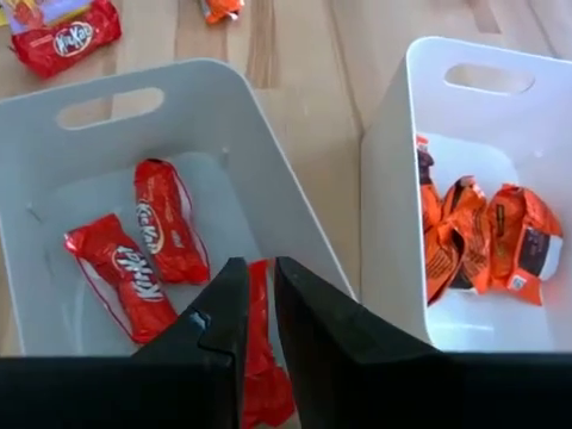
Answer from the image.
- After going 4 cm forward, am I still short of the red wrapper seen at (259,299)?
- yep
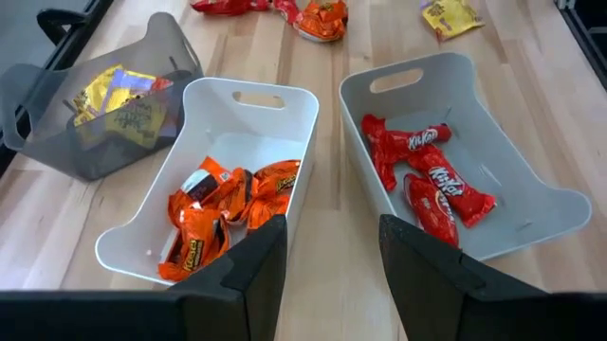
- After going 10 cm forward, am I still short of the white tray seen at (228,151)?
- yep
